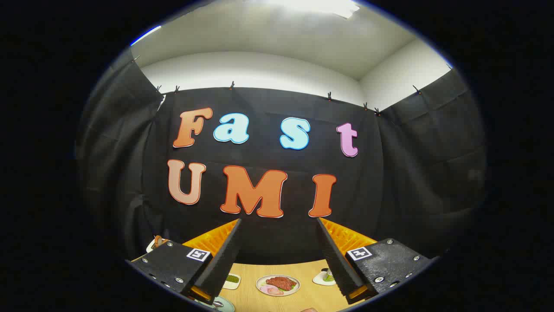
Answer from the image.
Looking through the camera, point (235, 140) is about 82 centimeters away.
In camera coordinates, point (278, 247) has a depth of 72 centimeters.
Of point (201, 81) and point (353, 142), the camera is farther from point (201, 81).
